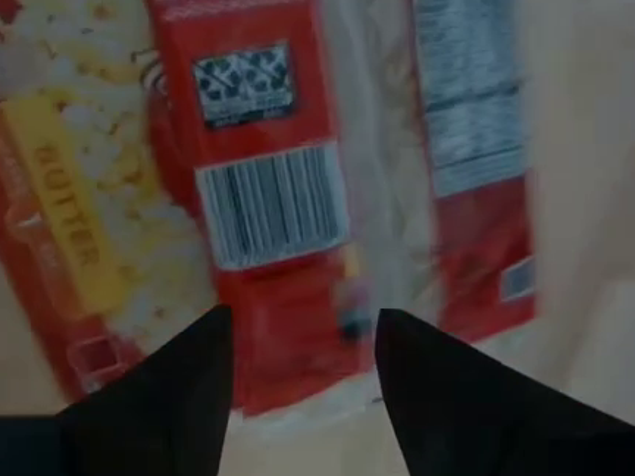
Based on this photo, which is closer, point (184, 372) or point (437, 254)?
point (184, 372)

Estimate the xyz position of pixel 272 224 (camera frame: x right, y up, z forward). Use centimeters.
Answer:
(-1.1, 0.3, 11.8)

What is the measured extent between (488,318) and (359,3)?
0.330ft

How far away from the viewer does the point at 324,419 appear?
0.159 meters

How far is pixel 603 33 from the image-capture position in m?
0.150

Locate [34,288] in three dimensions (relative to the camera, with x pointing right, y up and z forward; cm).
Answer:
(-7.5, -1.3, 11.8)

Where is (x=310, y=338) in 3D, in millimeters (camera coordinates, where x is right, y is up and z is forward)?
(-2, -27, 128)

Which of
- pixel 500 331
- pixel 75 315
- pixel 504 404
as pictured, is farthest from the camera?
pixel 500 331

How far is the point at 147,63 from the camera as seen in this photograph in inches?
4.36

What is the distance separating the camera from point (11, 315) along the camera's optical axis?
135 mm

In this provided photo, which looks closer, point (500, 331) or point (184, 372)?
point (184, 372)

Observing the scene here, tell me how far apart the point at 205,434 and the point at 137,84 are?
0.082 m

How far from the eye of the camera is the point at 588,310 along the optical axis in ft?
0.558

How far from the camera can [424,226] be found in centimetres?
14.2

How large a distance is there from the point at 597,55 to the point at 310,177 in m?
0.099

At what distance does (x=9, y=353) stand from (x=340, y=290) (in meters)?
0.104

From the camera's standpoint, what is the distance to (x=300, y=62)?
0.376ft

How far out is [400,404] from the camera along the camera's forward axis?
92mm

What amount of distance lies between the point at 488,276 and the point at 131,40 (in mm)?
121

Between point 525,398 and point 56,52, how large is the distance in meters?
0.117

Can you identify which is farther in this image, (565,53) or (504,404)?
(565,53)

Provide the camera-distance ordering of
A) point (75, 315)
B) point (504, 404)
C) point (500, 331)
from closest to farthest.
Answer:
point (504, 404)
point (75, 315)
point (500, 331)

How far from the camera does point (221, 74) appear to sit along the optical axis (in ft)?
0.358
